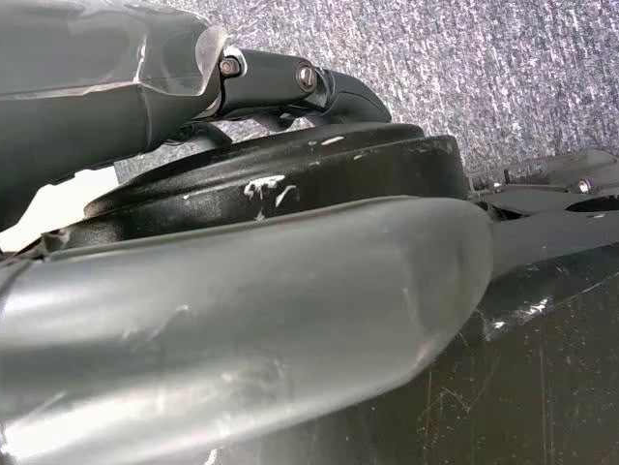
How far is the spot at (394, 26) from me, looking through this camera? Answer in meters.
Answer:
Close to 0.740 meters.
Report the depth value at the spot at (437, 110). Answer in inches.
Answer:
Estimated at 28.3 inches.
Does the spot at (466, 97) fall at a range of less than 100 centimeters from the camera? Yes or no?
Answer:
Yes.
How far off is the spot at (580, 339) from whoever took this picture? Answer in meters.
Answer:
Its depth is about 0.110 meters.
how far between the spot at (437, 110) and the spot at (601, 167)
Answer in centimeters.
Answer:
Straight line: 24.9 centimeters.
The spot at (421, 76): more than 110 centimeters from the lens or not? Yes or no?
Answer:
No.
